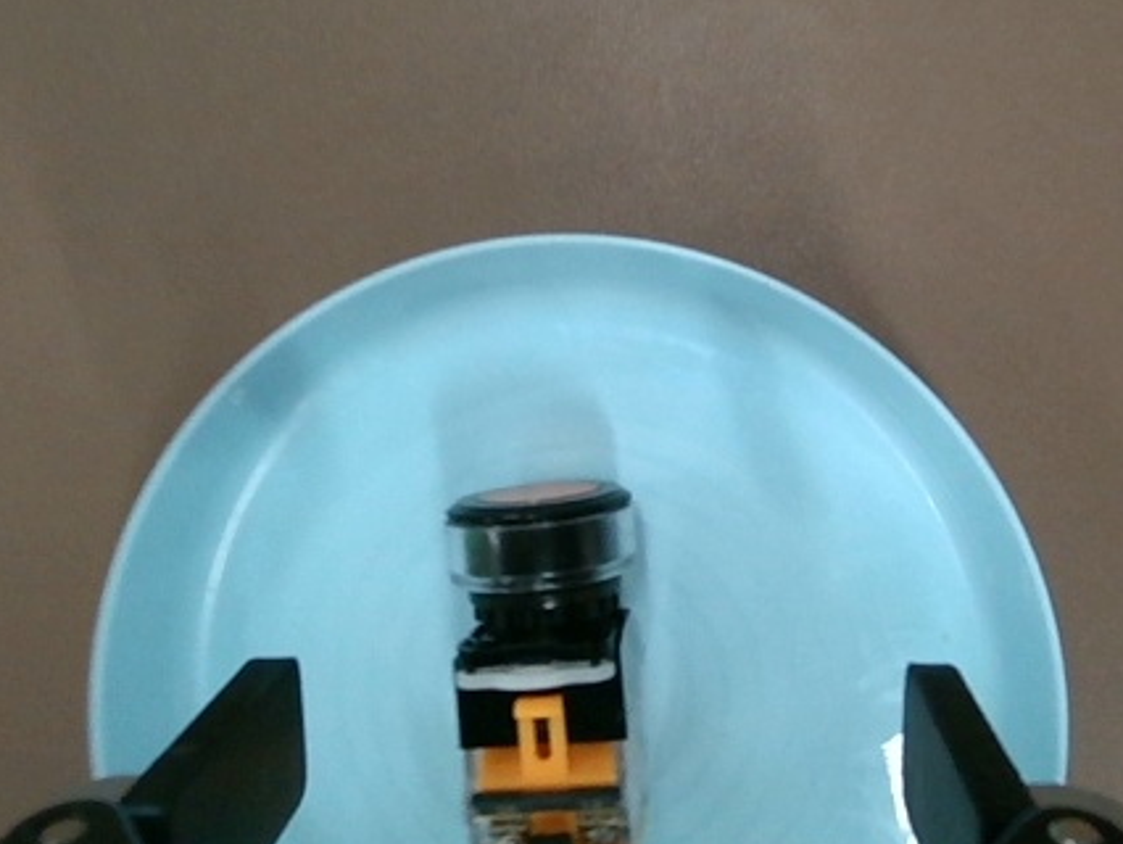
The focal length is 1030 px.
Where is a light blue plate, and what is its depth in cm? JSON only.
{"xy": [831, 539], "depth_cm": 20.4}
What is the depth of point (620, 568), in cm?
18.5
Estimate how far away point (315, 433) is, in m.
0.21
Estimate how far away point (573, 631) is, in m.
0.18
